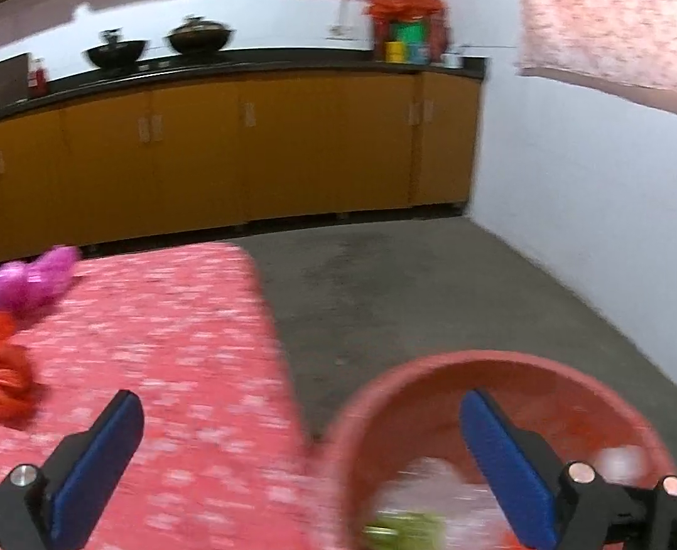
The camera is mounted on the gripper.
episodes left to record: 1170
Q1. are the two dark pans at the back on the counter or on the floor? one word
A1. Counter

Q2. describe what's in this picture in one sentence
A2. A gripper's two blue-padded fingers are in front of a table with a patterned pink-red cover and a reddish round tub, in a room with a grey floor, white walls and a long row of brown cabinets at the back.

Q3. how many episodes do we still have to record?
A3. 1170 episodes

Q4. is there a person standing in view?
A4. No, nobody in view

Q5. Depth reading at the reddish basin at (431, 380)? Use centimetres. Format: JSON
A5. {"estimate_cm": 29}

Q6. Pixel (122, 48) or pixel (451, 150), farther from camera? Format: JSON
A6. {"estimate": "pixel (451, 150)"}

